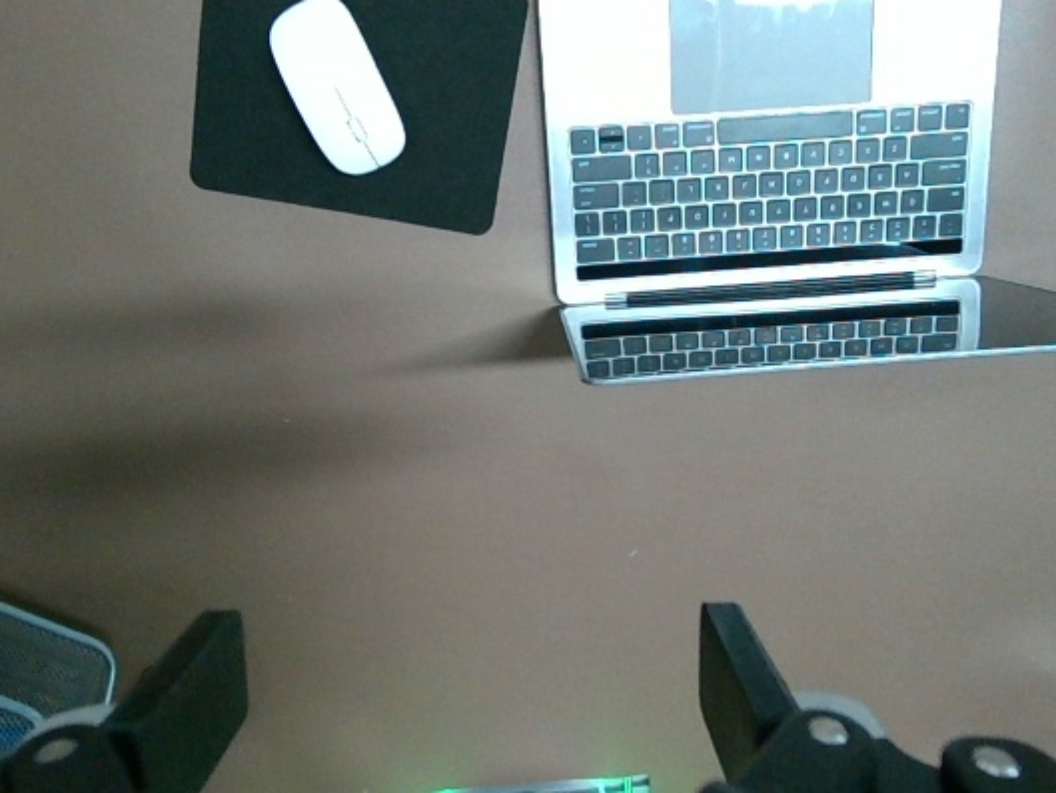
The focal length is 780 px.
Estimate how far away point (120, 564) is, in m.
0.586
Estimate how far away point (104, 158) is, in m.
0.514
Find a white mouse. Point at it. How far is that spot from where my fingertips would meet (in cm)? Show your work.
Where the fingertips would meet: pixel (476, 624), depth ≈ 16.4 cm
White mouse: pixel (326, 62), depth ≈ 48.3 cm
Forward = object depth - fingertip depth = 48.3 - 16.4 = 31.9 cm
Right of the fingertips ≈ -11.4 cm
Down from the fingertips ≈ -23.1 cm
Total distance = √(forward² + right² + down²) = √(31.9² + (-11.4)² + (-23.1)²) = 41.0 cm
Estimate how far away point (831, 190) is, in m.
0.527
